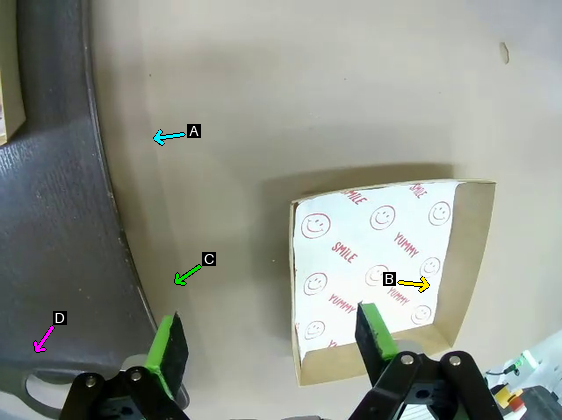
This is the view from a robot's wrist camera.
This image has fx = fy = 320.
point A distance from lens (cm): 16.4
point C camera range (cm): 19.9
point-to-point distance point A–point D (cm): 21.8
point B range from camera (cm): 22.4
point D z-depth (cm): 20.5
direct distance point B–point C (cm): 18.5
